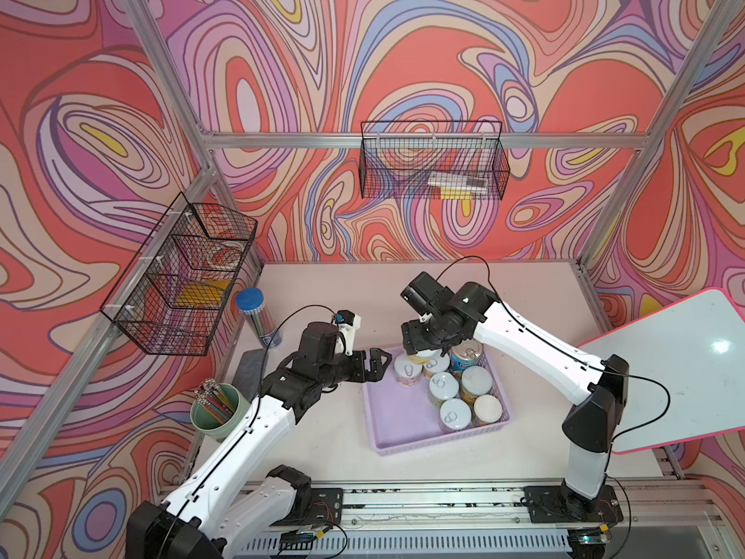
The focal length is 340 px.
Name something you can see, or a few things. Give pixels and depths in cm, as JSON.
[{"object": "lilac plastic basket", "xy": [407, 419], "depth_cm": 87.4}, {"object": "white lid can", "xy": [444, 385], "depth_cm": 87.3}, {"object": "pink can white lid", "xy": [455, 413], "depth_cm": 82.7}, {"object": "aluminium base rail", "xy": [471, 523], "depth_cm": 74.3}, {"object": "yellow item in left basket", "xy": [210, 293], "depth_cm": 72.8}, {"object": "green cup with pencils", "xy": [210, 393], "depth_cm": 74.0}]
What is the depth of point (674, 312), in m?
0.780
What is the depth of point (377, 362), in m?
0.697
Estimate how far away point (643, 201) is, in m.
0.975
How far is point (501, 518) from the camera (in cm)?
74.2
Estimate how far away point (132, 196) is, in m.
0.705
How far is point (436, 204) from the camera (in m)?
1.100
